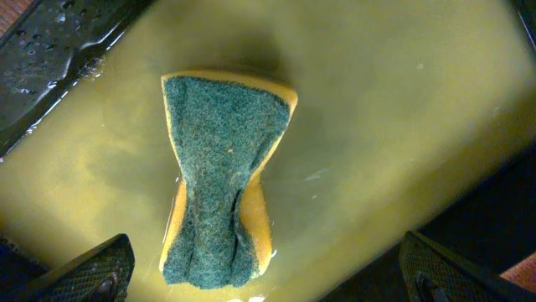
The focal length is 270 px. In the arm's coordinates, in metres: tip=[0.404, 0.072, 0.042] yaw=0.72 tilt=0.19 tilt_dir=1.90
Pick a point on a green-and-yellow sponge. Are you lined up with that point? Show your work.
Green-and-yellow sponge: pixel (219, 181)
Spot straight below the gripper: (260, 198)
Offset right in the image ~ -0.017 m
Offset up in the image ~ 0.017 m
Image right, in the arm's axes = (cos(yaw), sin(yaw)) = (cos(0.72), sin(0.72)) = (0.752, 0.659)
Image up, in the arm's axes = (-sin(yaw), cos(yaw)) = (-0.659, 0.752)
Move = offset right * image right + offset up * image up = -0.017 * (0.752, 0.659) + 0.017 * (-0.659, 0.752) = (-0.024, 0.002) m
New position = tip + move = (0.404, 0.072) + (-0.024, 0.002) = (0.380, 0.074) m
Distance to move = sqrt((-0.024)**2 + 0.002**2) = 0.024 m
Lined up (within 0.02 m)? 0.024 >= 0.02, so no
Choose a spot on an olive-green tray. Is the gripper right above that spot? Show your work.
Olive-green tray: pixel (394, 100)
Spot straight below the gripper: (260, 198)
Offset right in the image ~ 0.066 m
Offset up in the image ~ 0.048 m
Image right, in the arm's axes = (cos(yaw), sin(yaw)) = (cos(0.72), sin(0.72)) = (0.752, 0.659)
Image up, in the arm's axes = (-sin(yaw), cos(yaw)) = (-0.659, 0.752)
Move = offset right * image right + offset up * image up = 0.066 * (0.752, 0.659) + 0.048 * (-0.659, 0.752) = (0.018, 0.080) m
New position = tip + move = (0.404, 0.072) + (0.018, 0.080) = (0.422, 0.152) m
Distance to move = sqrt(0.018**2 + 0.080**2) = 0.082 m
Lined up (within 0.02 m)? 0.082 >= 0.02, so no
